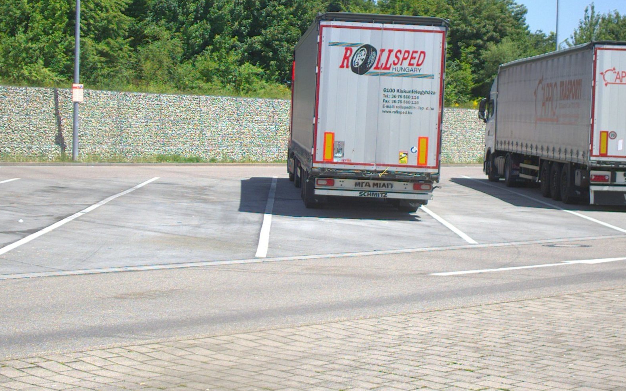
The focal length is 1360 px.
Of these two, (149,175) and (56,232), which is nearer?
(56,232)

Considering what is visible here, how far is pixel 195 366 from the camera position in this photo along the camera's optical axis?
8.59m

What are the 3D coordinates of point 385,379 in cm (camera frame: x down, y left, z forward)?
(111, -44, 826)

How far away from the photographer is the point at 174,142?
51.6 metres

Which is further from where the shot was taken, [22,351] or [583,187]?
[583,187]

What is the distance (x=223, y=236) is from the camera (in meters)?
21.9

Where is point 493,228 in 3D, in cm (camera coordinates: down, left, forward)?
(63, -345, 2593)

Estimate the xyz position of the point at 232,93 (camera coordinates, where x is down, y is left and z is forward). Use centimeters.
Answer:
(-420, 335, 5615)

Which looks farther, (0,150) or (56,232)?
(0,150)

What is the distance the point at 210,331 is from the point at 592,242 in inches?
529

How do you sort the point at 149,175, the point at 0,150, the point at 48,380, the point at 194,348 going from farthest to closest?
the point at 0,150
the point at 149,175
the point at 194,348
the point at 48,380

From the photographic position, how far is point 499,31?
7074 centimetres

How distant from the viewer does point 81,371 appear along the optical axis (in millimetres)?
8153

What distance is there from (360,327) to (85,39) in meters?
42.5

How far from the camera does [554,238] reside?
2425cm

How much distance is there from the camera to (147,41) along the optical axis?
55570mm

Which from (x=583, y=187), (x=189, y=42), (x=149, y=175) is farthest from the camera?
(x=189, y=42)

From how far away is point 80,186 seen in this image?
33.0m

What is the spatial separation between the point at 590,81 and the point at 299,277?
63.2 ft

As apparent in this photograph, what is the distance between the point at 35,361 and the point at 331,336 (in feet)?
7.87

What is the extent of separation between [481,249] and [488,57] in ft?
164

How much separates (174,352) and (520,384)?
2262 millimetres

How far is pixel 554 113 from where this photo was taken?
37.8 meters
